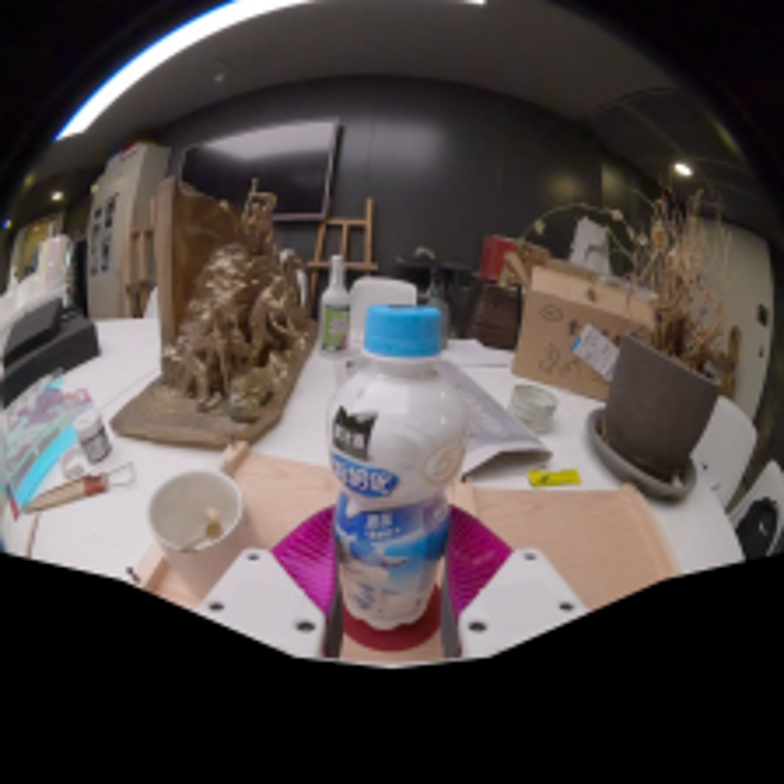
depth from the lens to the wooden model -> 40.2 centimeters
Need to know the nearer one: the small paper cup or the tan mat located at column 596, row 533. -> the small paper cup
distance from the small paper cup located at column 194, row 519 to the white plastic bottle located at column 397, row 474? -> 23.9 centimeters
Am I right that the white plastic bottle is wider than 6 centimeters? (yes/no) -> no
